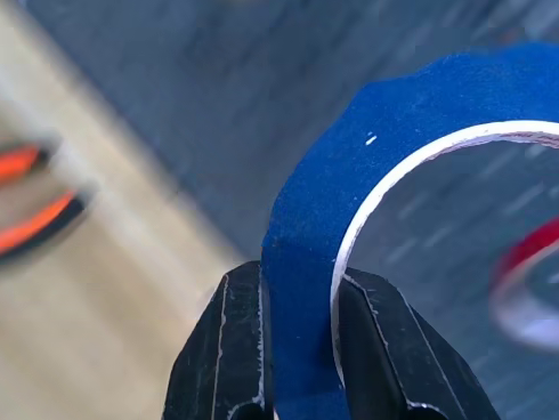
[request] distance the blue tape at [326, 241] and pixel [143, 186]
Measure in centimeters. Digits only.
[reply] 23.5
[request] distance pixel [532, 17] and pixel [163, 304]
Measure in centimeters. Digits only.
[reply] 25.4
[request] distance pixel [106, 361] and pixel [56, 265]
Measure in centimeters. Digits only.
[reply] 6.2
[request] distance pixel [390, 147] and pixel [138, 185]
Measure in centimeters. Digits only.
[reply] 23.7
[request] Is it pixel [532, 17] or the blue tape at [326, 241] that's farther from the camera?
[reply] pixel [532, 17]
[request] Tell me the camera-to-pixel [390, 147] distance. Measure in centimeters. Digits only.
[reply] 9.6
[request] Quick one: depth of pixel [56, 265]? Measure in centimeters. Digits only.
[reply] 25.1
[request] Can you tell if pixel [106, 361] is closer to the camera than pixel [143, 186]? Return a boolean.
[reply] True
